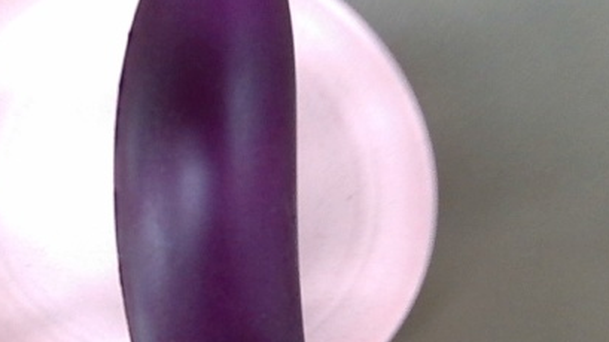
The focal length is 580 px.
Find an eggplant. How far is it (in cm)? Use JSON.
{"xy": [206, 125], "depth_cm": 9.0}
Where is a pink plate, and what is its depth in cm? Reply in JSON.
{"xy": [8, 107], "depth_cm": 21.4}
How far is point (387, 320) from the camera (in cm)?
23.2
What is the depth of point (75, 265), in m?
0.241
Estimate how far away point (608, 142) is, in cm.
23.5
